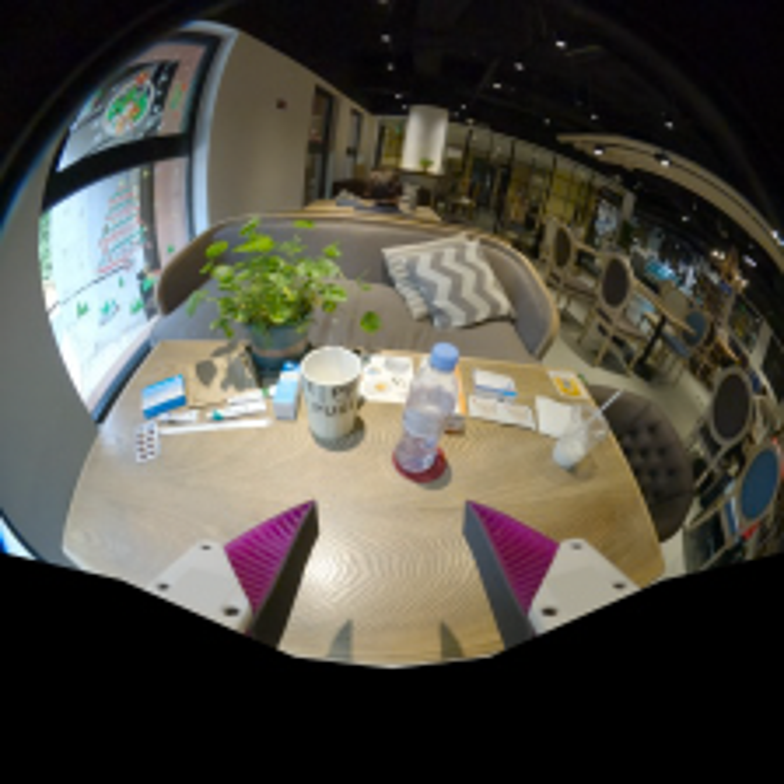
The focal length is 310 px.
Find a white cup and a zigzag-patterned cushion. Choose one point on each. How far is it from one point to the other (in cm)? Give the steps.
White cup: at (327, 400), depth ~ 43.1 cm
Zigzag-patterned cushion: at (460, 288), depth ~ 124.9 cm
Gap in the image plane ~ 59.2 cm
Depth gap = 124.9 - 43.1 = 81.8 cm
Distance = sqrt(gap in the image plane**2 + depth gap**2) = sqrt(59.2**2 + 81.8**2) = 101.0 cm
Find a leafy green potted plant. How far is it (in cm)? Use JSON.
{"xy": [274, 292], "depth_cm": 47.8}
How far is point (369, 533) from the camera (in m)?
0.388
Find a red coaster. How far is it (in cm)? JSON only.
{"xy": [439, 463], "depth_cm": 49.4}
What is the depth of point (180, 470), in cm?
39.9
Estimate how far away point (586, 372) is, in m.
2.164
